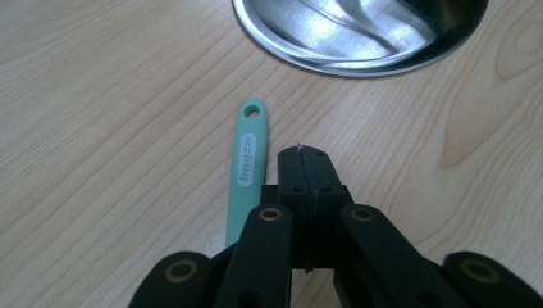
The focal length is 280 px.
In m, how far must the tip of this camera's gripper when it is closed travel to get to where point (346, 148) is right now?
0.03

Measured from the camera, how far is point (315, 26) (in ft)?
0.48

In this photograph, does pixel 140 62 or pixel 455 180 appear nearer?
pixel 455 180

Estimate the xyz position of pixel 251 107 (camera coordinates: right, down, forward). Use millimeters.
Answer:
(-9, -22, 133)

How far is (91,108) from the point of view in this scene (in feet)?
0.48

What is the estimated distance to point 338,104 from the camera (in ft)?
0.44

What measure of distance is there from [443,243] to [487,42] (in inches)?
4.18

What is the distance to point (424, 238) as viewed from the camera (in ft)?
0.35

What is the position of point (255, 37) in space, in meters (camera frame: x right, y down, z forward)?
(-0.008, -0.063, 0.151)

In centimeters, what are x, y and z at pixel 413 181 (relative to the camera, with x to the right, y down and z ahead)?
(6.0, 1.2, 11.7)

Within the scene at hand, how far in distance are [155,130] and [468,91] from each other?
152 millimetres

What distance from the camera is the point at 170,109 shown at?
14.1cm

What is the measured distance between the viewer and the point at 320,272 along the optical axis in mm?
99

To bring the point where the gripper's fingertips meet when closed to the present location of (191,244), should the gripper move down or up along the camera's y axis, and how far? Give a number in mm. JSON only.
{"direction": "down", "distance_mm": 31}

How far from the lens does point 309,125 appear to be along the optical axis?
13.1 cm

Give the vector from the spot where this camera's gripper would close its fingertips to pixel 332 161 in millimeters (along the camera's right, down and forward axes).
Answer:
(17, -3, 11)

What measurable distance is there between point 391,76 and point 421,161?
0.05 meters

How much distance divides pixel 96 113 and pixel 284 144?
0.328ft

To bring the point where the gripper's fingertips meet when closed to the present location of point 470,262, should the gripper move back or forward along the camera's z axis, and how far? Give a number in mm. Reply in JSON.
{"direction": "back", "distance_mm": 55}

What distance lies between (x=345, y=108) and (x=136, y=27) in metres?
0.13

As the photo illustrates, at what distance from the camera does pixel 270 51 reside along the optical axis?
147mm

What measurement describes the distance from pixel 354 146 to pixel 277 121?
37 mm

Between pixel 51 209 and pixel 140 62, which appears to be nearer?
pixel 51 209

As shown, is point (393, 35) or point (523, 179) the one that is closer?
point (523, 179)

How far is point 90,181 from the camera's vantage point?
12.9 centimetres
